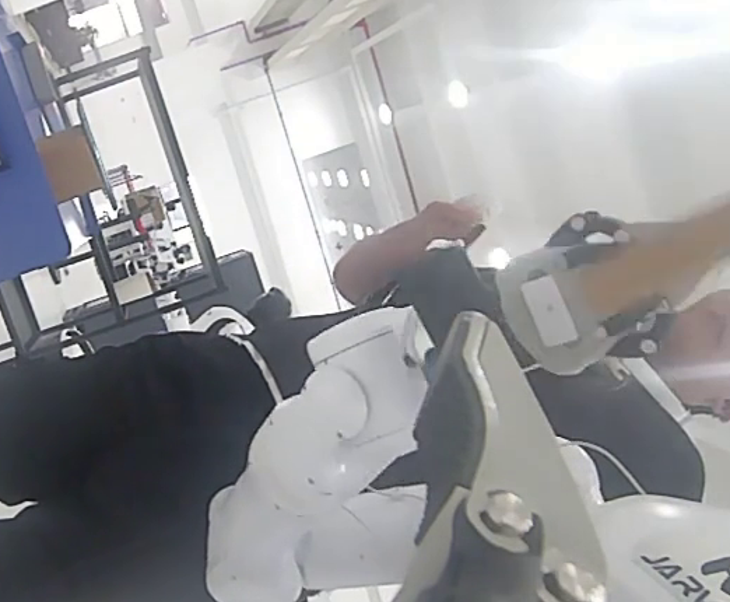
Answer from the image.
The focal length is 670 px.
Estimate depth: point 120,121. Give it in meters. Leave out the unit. 5.71
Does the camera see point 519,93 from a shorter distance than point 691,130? no
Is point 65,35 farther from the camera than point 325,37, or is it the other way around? point 325,37
